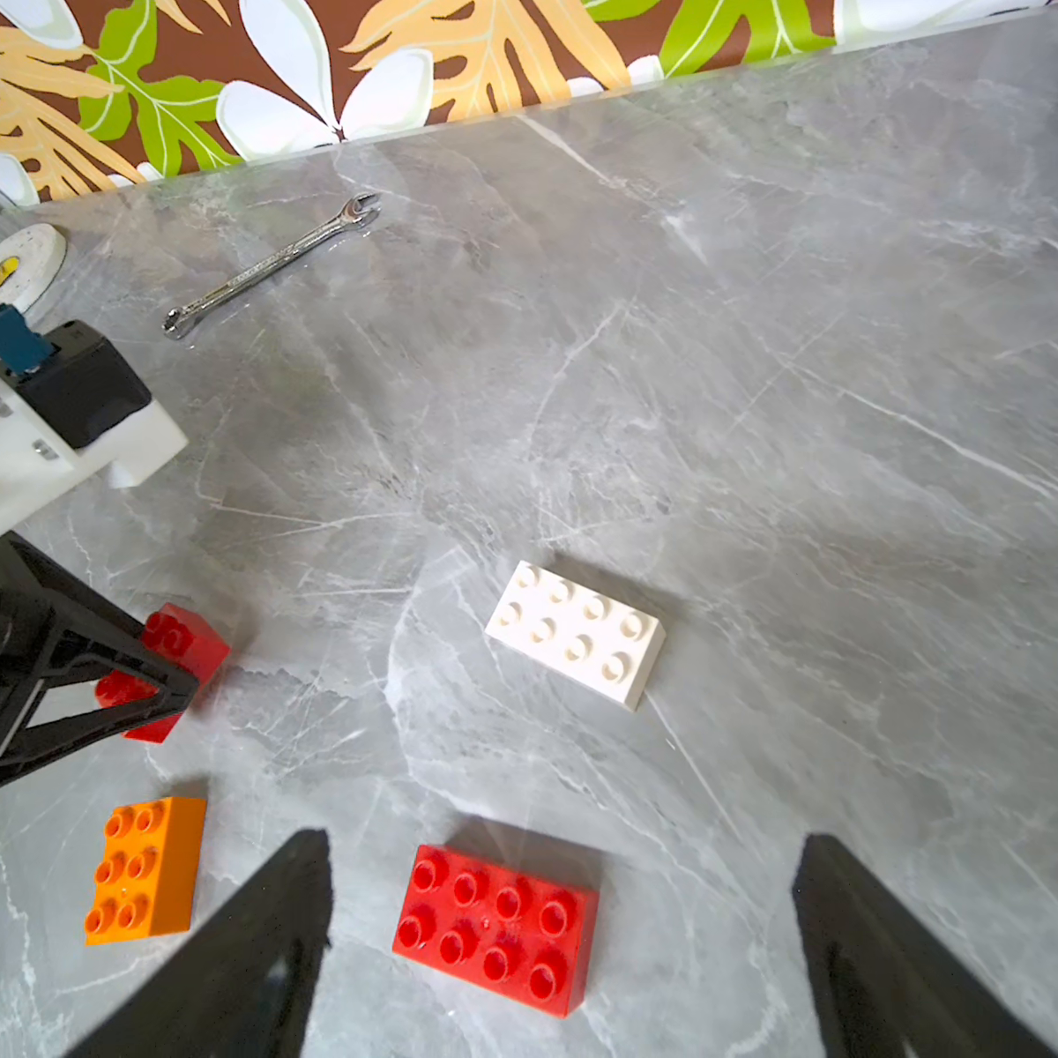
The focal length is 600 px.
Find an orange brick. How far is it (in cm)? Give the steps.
Location: (152, 850)
Edges: (99, 865), (195, 879)
Span in the image = sqrt((195 - 99)**2 + (879 - 865)**2) = 97 px
Actual span ~ 3.9 cm
Distance = focal length * actual span / span in the image = 600 * 3.9 / 97 = 24.1 cm
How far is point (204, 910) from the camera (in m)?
0.250
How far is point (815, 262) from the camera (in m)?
0.292
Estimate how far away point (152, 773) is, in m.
0.285
